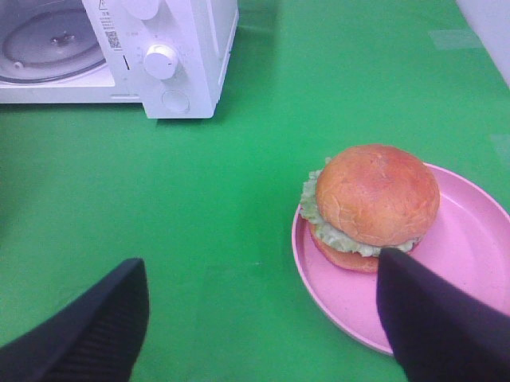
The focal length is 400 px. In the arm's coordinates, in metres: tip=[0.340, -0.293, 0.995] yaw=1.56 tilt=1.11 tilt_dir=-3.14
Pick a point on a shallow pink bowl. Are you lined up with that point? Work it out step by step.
Shallow pink bowl: at (478, 239)
Going straight down, the gripper lands: below the picture
Offset right in the picture ≈ 0.217 m
Offset up in the picture ≈ 0.159 m
Picture right, in the arm's axes = (cos(yaw), sin(yaw)) = (cos(1.56), sin(1.56)) = (0.011, 1.000)
Picture up, in the arm's axes = (-sin(yaw), cos(yaw)) = (-1.000, 0.011)
Move = offset right × picture right + offset up × picture up = 0.217 × (0.011, 1.000) + 0.159 × (-1.000, 0.011) = (-0.157, 0.219) m
Target = tip + move = (0.340, -0.293) + (-0.157, 0.219) = (0.183, -0.074) m
Length of the move = √((-0.157)² + 0.219²) = 0.269 m
Lined up (within 0.02 m)? 0.269 ≥ 0.02, so no
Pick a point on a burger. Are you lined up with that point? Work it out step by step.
Burger: at (374, 195)
Going straight down, the gripper lands: below the picture
Offset right in the picture ≈ 0.098 m
Offset up in the picture ≈ 0.151 m
Picture right, in the arm's axes = (cos(yaw), sin(yaw)) = (cos(1.56), sin(1.56)) = (0.011, 1.000)
Picture up, in the arm's axes = (-sin(yaw), cos(yaw)) = (-1.000, 0.011)
Move = offset right × picture right + offset up × picture up = 0.098 × (0.011, 1.000) + 0.151 × (-1.000, 0.011) = (-0.150, 0.100) m
Target = tip + move = (0.340, -0.293) + (-0.150, 0.100) = (0.190, -0.193) m
Length of the move = √((-0.150)² + 0.100²) = 0.180 m
Lined up (within 0.02 m)? 0.180 ≥ 0.02, so no
